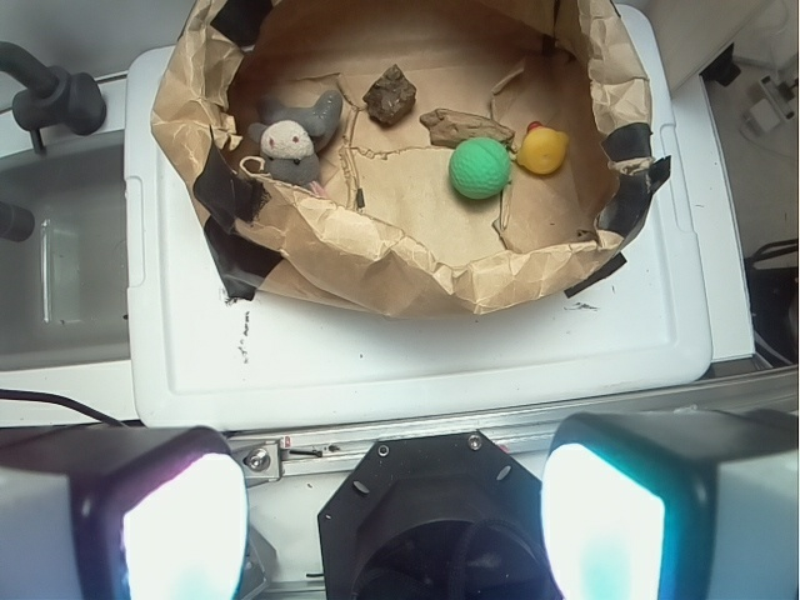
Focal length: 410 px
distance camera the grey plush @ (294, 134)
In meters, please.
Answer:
About 0.258 meters.
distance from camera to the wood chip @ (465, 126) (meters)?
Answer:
About 0.283 meters.
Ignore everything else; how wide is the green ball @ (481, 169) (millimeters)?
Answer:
About 40 millimeters.
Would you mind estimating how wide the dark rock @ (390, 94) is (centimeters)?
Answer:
About 3.7 centimeters.
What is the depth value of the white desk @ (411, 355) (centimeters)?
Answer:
About 28.5 centimeters.
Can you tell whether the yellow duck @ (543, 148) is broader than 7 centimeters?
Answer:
Nope.
